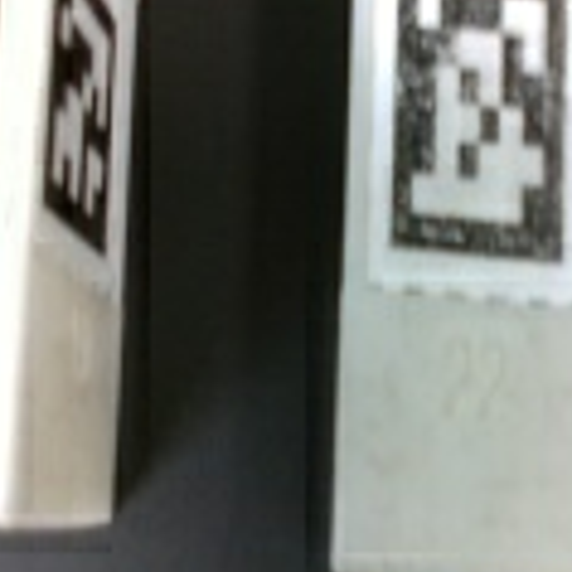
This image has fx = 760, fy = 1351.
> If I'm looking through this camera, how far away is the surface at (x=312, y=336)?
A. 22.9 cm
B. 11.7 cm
B. 11.7 cm
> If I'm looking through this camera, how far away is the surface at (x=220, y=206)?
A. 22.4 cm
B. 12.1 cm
B. 12.1 cm
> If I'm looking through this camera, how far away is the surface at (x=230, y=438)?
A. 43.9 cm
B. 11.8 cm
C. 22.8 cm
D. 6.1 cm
B. 11.8 cm
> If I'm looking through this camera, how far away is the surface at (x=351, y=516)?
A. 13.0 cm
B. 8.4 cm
B. 8.4 cm
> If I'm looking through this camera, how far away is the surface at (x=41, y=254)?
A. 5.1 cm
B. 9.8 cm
B. 9.8 cm
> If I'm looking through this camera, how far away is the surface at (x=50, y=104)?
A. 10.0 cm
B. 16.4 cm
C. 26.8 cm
A. 10.0 cm
